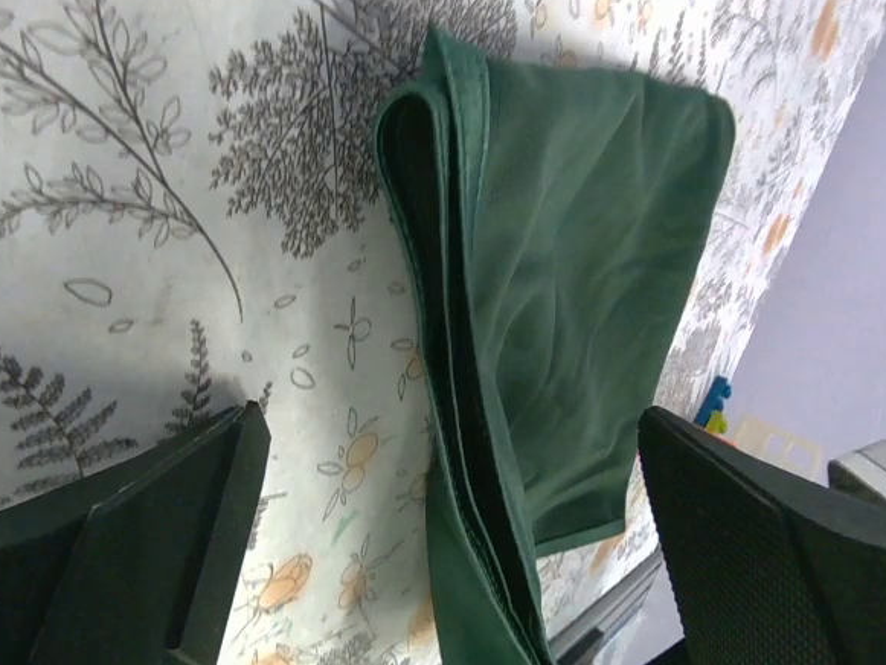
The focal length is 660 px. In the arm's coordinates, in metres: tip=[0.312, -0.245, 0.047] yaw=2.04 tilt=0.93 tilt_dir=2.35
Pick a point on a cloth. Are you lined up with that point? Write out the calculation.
Cloth: at (554, 167)
Going straight down, the gripper lands at: (334, 352)
Gap right in the picture ~ 0.077 m
Gap up in the picture ~ 0.030 m
Picture right, in the arm's axes = (cos(yaw), sin(yaw)) = (cos(2.04), sin(2.04)) = (-0.452, 0.892)
Picture up, in the arm's axes = (-sin(yaw), cos(yaw)) = (-0.892, -0.452)
Move = gap right * picture right + gap up * picture up = 0.077 * (-0.452, 0.892) + 0.030 * (-0.892, -0.452) = (-0.062, 0.055) m
Goal = tip + move = (0.312, -0.245) + (-0.062, 0.055) = (0.250, -0.190) m
Distance to move = sqrt((-0.062)**2 + 0.055**2) = 0.083 m
Lined up (within 0.02 m)? 0.083 >= 0.02, so no
